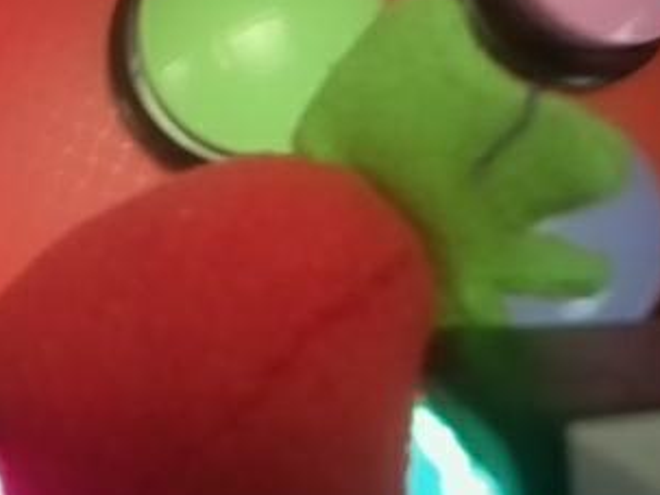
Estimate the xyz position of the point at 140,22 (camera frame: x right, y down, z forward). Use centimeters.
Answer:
(-5.0, -6.0, 18.6)

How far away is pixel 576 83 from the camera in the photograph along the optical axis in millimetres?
240

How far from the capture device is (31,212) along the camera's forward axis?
0.207 metres

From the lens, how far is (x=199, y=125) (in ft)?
0.628

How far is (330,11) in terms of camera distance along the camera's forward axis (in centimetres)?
19.7

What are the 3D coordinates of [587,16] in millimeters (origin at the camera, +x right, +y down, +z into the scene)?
(76, -68, 219)

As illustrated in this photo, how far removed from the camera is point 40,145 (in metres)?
0.207

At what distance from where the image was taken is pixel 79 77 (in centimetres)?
21.0

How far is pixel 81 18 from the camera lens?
0.210 meters

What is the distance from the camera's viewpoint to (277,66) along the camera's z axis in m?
0.194

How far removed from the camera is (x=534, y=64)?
0.231 m

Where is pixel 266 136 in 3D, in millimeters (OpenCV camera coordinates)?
(-17, -30, 197)
